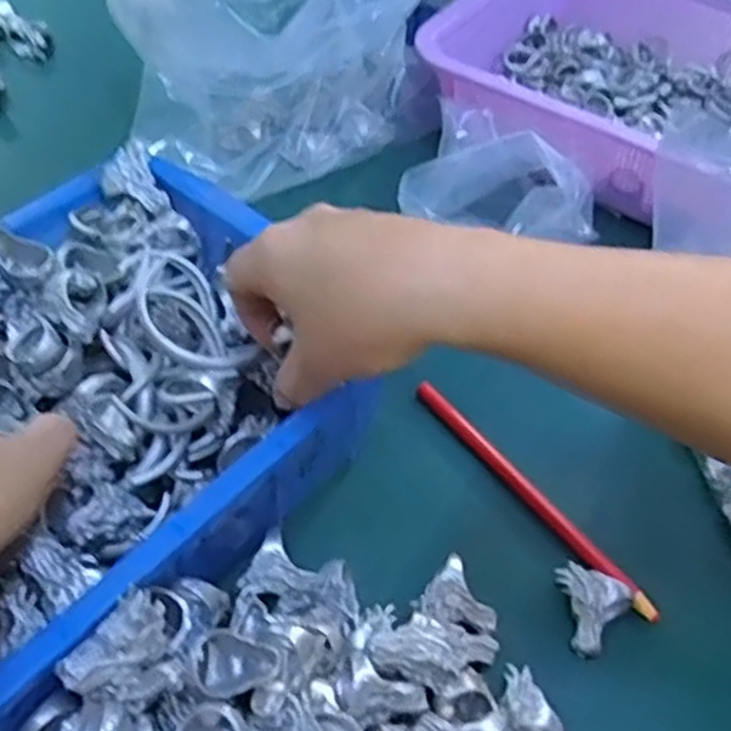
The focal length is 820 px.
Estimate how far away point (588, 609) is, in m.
0.37
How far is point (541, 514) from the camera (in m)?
0.42
